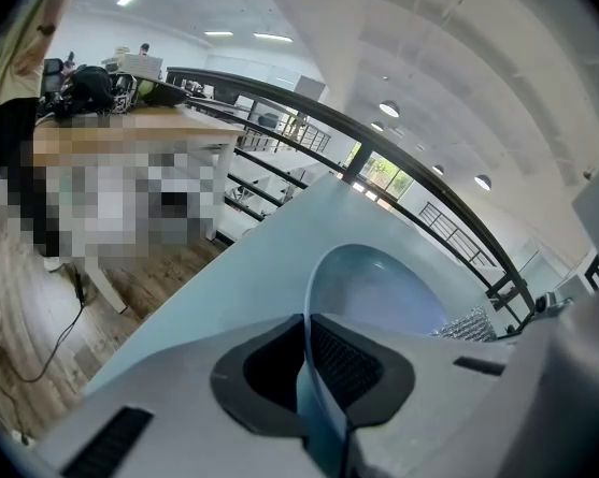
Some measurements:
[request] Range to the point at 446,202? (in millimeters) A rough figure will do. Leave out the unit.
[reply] 657
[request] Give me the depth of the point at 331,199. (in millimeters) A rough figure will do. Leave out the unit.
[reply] 423
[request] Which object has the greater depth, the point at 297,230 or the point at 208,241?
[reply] point at 208,241
